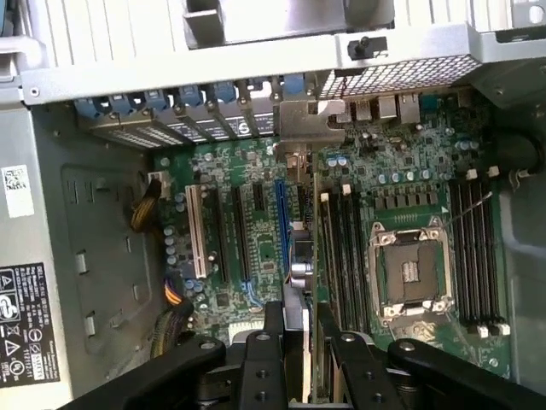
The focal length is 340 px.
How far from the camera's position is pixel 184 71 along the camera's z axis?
16.4cm

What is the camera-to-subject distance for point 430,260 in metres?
0.318

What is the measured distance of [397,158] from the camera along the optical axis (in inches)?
12.41

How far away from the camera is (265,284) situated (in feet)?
1.057

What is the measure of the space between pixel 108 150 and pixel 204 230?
111 millimetres

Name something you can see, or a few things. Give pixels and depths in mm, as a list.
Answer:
- motherboard [230,166]: 318 mm

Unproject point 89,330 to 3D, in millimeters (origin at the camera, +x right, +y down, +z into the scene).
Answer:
(-109, 72, 199)

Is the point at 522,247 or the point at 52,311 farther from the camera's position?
the point at 522,247

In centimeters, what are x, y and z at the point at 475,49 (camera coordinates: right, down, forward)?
(10.5, -8.2, 17.1)

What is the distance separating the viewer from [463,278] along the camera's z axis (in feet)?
1.045

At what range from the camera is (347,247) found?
12.36 inches

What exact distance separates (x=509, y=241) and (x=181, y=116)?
1.015 feet

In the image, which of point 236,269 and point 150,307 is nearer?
point 150,307

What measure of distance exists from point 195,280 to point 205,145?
0.422 feet

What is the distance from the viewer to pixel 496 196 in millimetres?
315

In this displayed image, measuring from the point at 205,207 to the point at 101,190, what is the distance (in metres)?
0.104

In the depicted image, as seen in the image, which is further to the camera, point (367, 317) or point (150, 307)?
point (367, 317)

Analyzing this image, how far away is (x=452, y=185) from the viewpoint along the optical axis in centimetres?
31.3
